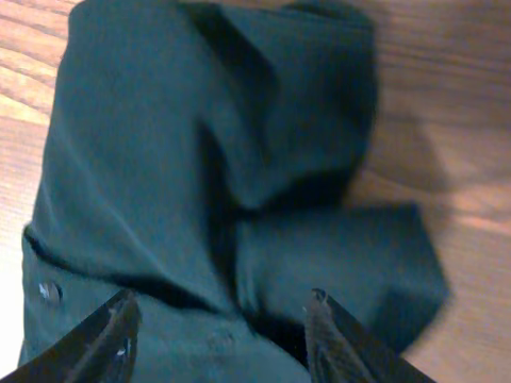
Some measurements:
Operator: How far is the dark cloth @ 215,104 from the end effector fingertips? Report lengths in centimeters. Answer in JSON.
Robot: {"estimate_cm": 11.9}
